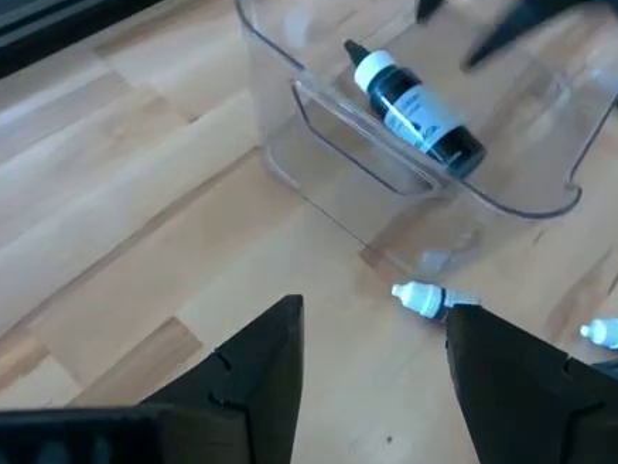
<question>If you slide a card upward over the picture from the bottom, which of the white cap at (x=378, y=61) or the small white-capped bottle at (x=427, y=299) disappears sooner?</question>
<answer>the small white-capped bottle</answer>
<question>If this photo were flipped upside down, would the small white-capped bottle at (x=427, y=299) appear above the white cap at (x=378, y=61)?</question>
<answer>yes</answer>
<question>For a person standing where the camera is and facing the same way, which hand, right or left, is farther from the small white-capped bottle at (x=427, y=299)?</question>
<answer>left</answer>
